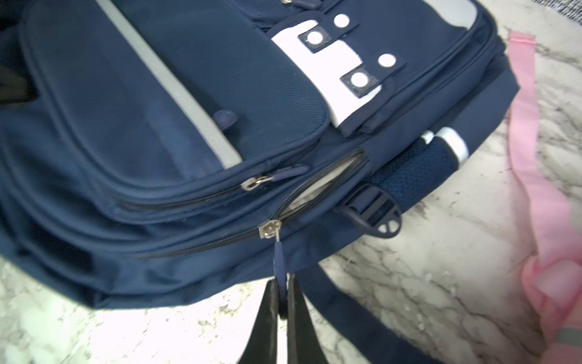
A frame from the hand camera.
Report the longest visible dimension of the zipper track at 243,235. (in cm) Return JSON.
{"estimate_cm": 7.6}

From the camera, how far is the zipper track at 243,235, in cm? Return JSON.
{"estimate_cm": 12.3}

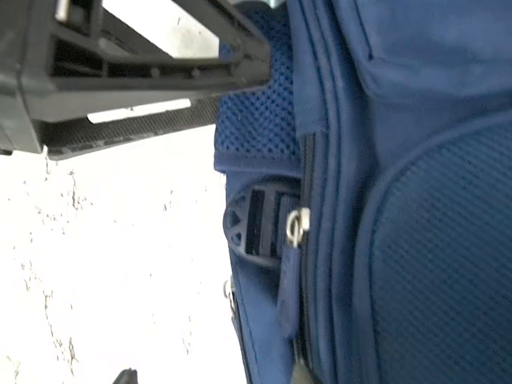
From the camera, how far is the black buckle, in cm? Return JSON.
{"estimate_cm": 14.1}

